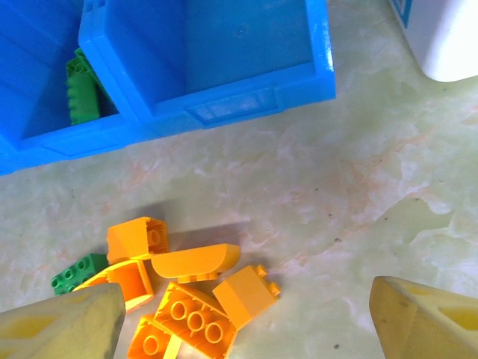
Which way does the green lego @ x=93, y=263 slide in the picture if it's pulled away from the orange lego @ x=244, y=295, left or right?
Left
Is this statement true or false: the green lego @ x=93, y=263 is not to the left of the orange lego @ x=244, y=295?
False
